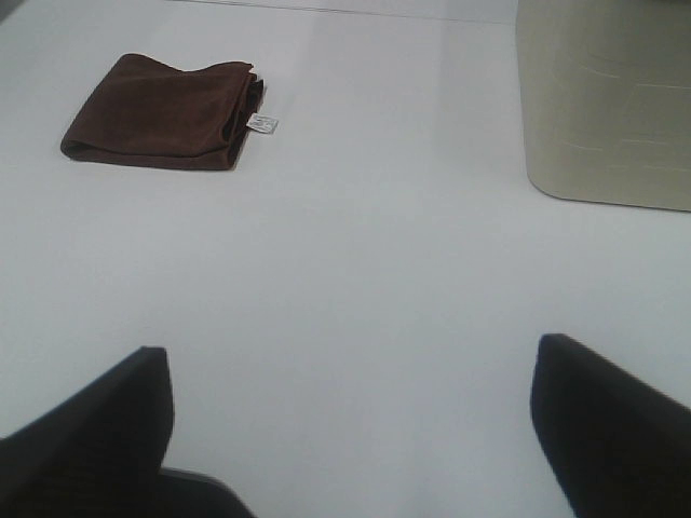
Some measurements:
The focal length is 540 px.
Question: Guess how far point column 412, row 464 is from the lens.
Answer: Roughly 341 millimetres from the viewpoint.

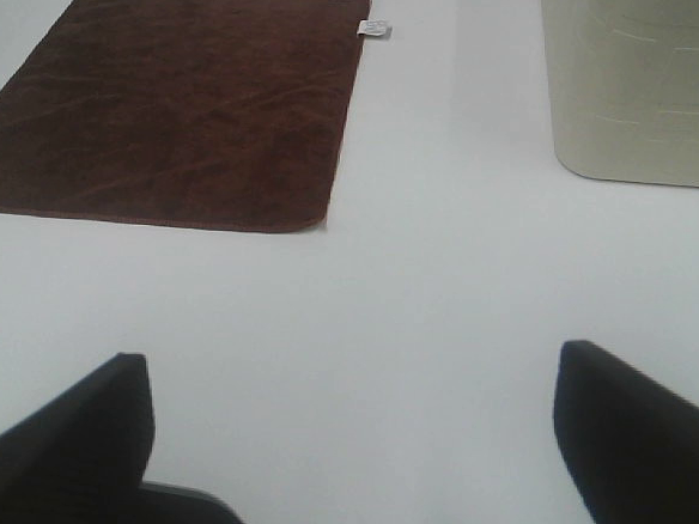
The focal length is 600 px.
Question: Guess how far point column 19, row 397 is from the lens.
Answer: Roughly 381 millimetres from the viewpoint.

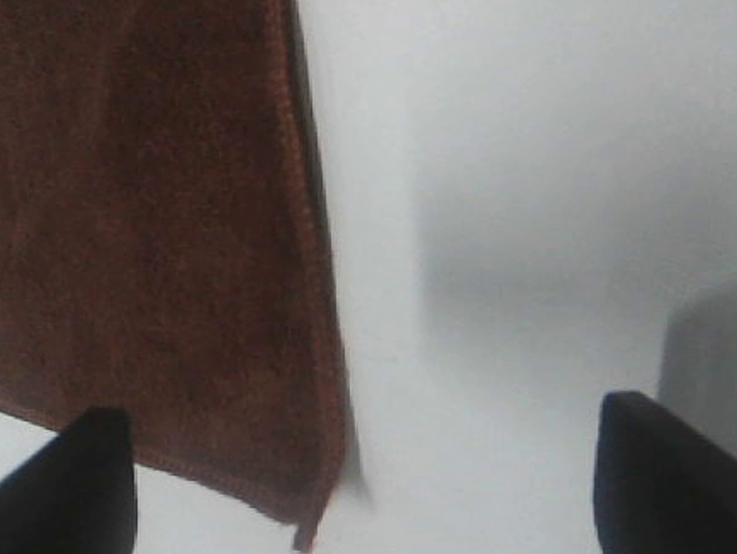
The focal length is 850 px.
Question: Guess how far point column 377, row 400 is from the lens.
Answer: Roughly 177 millimetres from the viewpoint.

